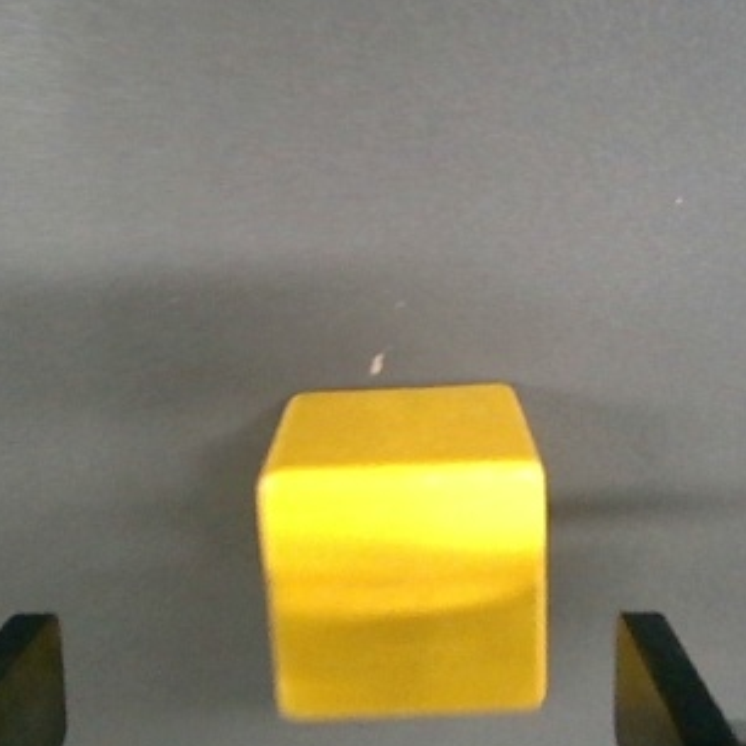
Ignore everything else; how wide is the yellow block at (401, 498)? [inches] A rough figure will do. 2 in.
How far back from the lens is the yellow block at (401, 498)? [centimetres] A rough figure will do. 16 cm.
